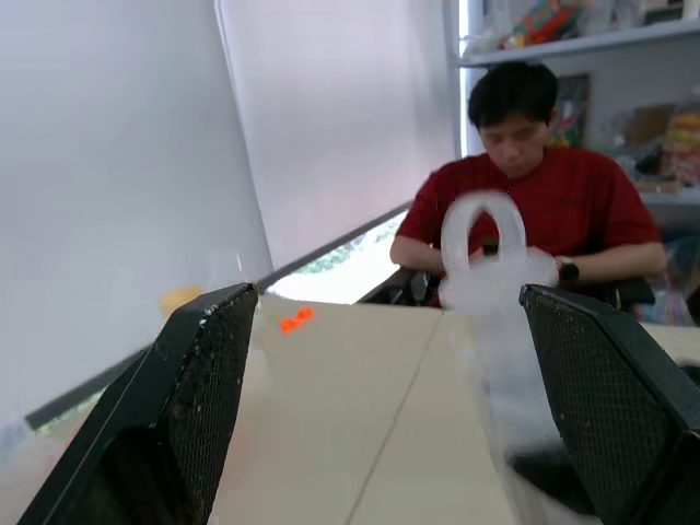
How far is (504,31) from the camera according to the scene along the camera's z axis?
1374mm

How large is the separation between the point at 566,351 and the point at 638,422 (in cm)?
2.0

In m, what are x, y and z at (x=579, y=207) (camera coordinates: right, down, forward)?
(0.528, -0.132, 0.982)

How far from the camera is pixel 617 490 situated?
67mm

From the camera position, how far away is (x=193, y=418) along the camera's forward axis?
0.066m

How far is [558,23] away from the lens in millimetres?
1295

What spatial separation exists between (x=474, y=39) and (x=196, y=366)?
5.103 ft

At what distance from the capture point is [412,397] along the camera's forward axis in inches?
18.72

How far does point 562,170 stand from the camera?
999mm

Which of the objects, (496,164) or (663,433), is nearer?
(663,433)

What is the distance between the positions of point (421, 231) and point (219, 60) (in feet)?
2.001

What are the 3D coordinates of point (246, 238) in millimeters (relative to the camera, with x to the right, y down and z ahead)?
(-229, -57, 959)

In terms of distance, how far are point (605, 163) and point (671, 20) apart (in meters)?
0.515

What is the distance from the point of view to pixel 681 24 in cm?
110.0

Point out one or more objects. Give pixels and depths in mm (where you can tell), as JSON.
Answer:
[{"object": "ring", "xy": [483, 243]}, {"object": "red shirt", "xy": [524, 186], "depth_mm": 1016}]

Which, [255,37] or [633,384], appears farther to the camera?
[255,37]

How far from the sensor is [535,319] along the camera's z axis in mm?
97

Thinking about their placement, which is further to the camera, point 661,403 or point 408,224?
point 408,224
